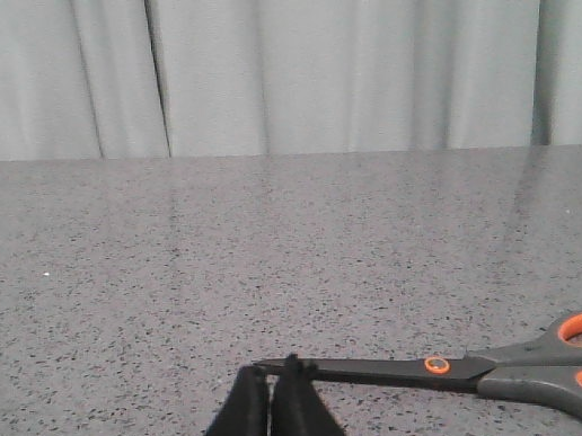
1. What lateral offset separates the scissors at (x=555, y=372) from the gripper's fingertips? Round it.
12 centimeters to the right to line up with the scissors at (x=555, y=372).
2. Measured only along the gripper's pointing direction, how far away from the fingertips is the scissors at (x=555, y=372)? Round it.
About 11 centimeters, forward only.
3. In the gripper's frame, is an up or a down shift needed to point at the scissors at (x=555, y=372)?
To aim directly at the scissors at (x=555, y=372), the end effector must shift, in its own frame, down.
